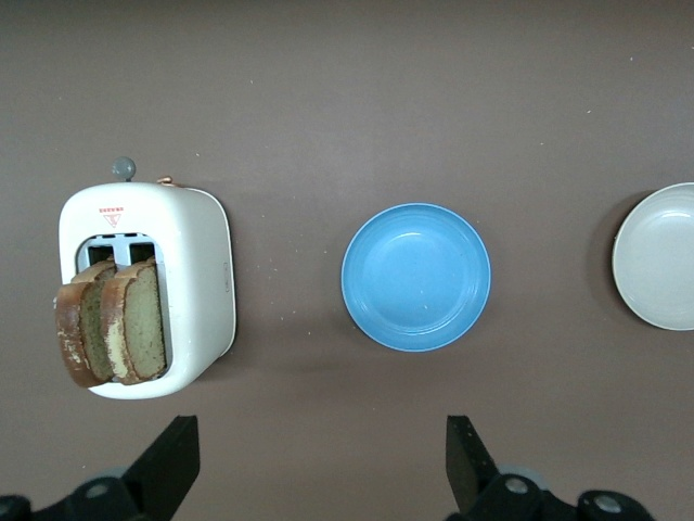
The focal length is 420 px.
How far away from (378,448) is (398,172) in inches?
15.45

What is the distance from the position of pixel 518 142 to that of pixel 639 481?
52.2 centimetres

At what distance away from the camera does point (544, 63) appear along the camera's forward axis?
55.5cm

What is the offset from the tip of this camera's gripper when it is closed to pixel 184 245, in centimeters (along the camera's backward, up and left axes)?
(-26.1, 8.2, 15.8)

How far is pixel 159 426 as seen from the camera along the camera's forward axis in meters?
0.599

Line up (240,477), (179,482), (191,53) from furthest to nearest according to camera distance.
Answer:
(240,477), (191,53), (179,482)

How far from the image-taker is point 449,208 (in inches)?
22.55

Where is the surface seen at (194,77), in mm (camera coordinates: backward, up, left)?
(-553, 248, 207)

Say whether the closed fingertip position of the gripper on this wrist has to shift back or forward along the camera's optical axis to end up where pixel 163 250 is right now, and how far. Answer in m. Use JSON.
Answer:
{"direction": "forward", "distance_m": 0.252}

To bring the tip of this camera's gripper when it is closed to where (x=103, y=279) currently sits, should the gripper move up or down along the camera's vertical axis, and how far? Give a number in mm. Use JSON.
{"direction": "up", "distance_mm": 49}

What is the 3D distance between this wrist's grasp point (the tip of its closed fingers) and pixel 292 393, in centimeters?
45.3

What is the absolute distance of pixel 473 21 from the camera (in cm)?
54.8

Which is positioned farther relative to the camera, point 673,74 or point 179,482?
point 673,74

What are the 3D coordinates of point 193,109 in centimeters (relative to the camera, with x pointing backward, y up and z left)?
(-55.7, 20.8, 20.9)

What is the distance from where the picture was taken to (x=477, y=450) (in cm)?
12.2

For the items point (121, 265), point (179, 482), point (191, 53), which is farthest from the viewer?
point (191, 53)

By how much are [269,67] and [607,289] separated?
0.553 m

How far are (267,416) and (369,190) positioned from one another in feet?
1.145

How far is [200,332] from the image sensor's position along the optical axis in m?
0.445

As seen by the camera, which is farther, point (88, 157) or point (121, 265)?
point (88, 157)

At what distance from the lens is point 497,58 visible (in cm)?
55.3

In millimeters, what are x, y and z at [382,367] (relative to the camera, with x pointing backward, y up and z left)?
(-593, -144, -45)

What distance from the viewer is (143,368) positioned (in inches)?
15.18

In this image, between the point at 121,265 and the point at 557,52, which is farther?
the point at 557,52

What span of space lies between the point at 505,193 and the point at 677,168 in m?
0.237

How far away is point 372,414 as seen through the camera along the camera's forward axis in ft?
1.964

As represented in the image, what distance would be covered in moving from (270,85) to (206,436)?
49.8cm
